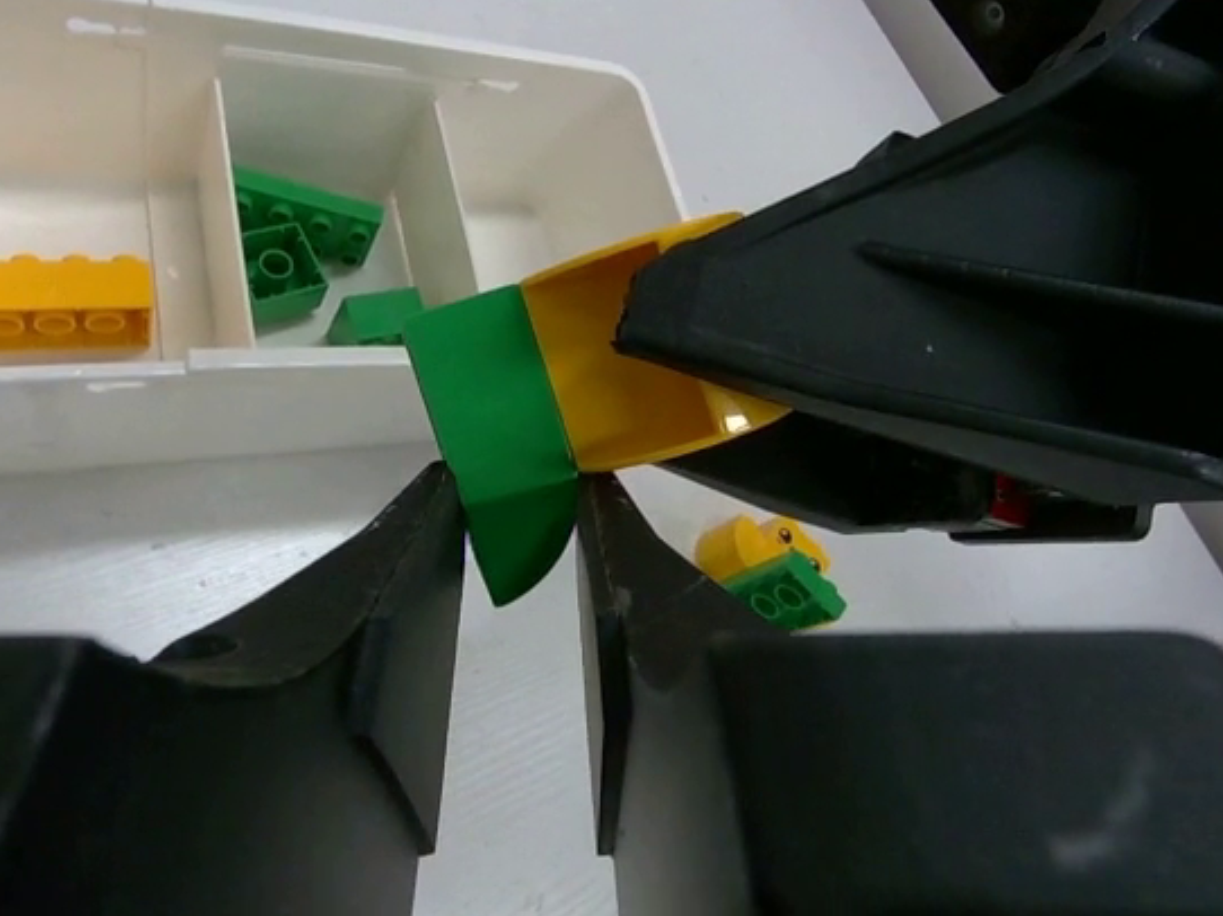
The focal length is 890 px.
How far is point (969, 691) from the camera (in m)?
0.033
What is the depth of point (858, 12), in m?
0.708
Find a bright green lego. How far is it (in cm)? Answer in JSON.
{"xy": [341, 224], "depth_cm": 36.5}
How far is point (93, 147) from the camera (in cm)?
34.1
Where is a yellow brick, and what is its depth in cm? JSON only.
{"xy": [25, 303], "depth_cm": 29.4}
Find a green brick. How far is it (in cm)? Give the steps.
Position in the image: (285, 276)
Opposite edges: (278, 227), (292, 319)
Apparent size = √((292 − 278)² + (319 − 227)²) = 93 px
Physical size ≈ 3.8 cm
Distance = focal length × physical size ÷ apparent size = 890 × 3.8 ÷ 93 = 36.4 cm
